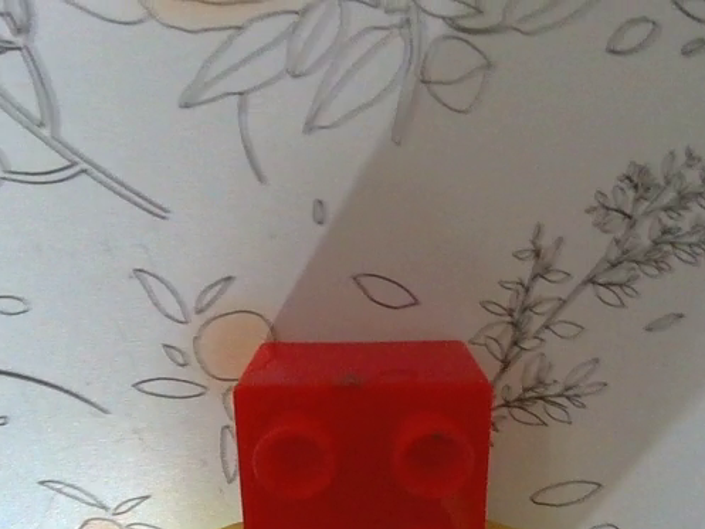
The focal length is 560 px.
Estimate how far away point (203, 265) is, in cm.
8.2
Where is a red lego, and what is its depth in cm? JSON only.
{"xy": [363, 482], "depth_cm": 7.0}
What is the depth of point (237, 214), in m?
0.08
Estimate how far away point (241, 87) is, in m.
0.07
